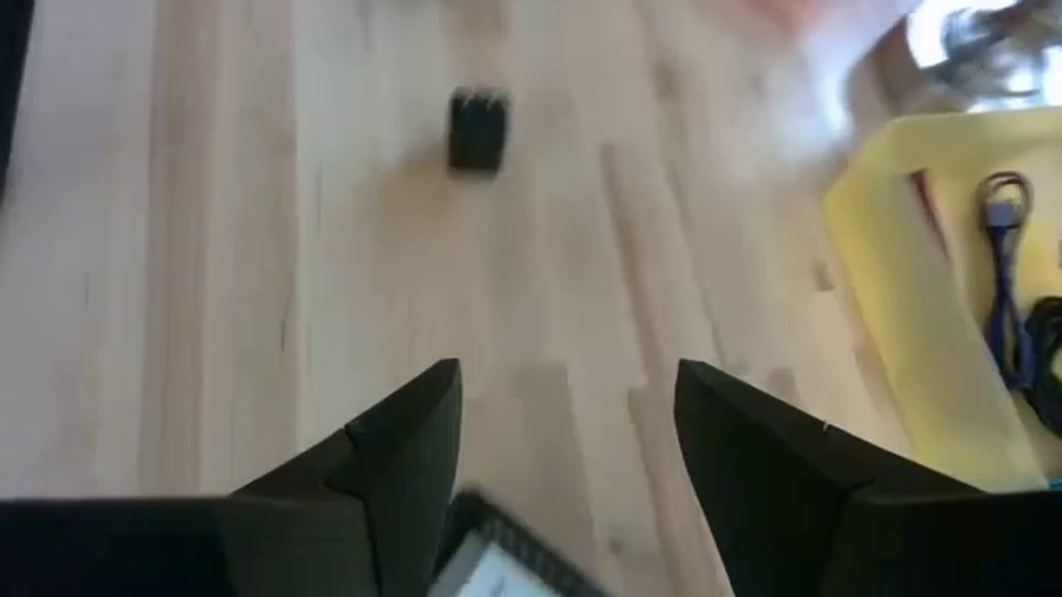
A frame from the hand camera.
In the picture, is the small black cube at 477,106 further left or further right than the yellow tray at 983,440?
left
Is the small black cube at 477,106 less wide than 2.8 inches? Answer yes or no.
yes
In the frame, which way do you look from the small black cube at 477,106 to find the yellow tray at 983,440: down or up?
down
